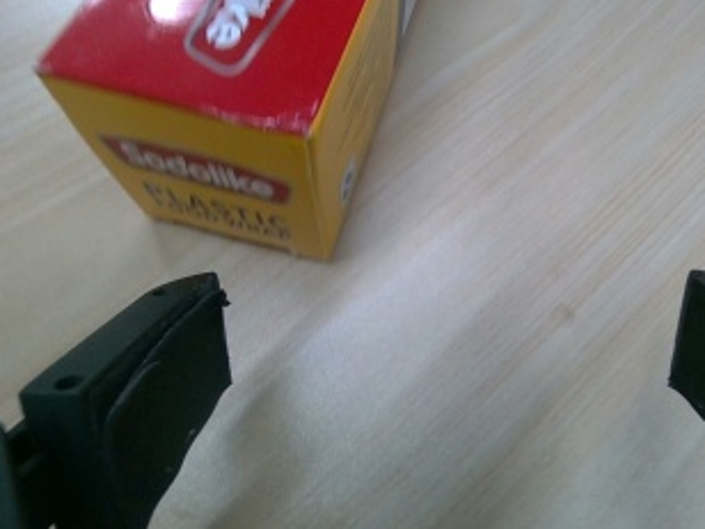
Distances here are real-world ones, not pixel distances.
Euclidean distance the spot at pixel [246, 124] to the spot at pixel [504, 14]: 5.2in
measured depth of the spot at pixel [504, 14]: 7.0in
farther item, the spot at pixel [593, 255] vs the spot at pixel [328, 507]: The spot at pixel [593, 255]
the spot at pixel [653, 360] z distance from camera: 4.8in
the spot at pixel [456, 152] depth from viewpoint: 5.9in
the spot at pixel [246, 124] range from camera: 3.6in
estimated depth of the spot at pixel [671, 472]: 4.3in
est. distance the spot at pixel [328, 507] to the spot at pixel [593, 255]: 3.8in
